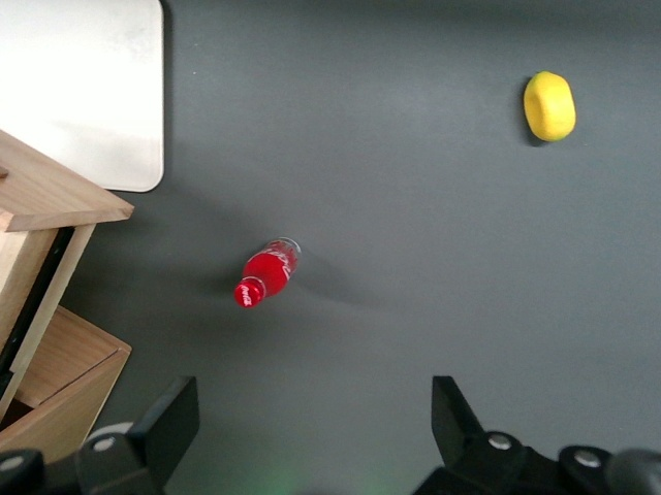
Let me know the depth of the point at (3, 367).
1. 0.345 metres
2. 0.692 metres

1

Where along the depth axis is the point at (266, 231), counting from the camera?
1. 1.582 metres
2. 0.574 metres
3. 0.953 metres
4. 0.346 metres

2

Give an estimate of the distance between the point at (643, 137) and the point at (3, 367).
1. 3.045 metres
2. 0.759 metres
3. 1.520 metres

2

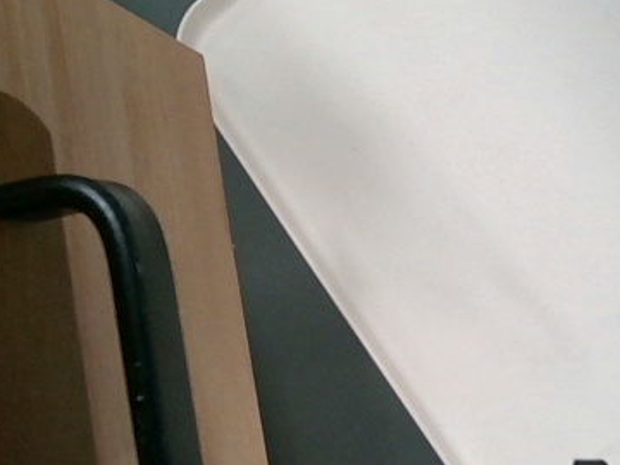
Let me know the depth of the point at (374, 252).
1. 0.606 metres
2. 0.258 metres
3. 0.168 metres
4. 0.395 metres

4

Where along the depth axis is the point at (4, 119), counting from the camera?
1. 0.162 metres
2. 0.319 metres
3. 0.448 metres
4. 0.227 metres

1

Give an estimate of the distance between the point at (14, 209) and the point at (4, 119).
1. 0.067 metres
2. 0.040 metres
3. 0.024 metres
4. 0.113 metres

3

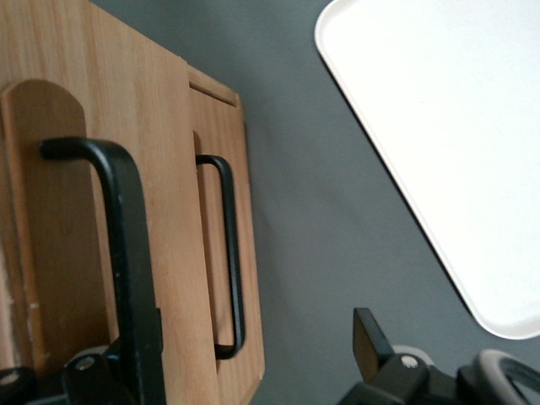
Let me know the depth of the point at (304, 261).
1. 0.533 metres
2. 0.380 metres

2

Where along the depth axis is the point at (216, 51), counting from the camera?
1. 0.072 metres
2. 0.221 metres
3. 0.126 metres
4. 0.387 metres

4

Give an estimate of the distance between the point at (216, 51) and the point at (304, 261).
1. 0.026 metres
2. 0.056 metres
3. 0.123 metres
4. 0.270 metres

4

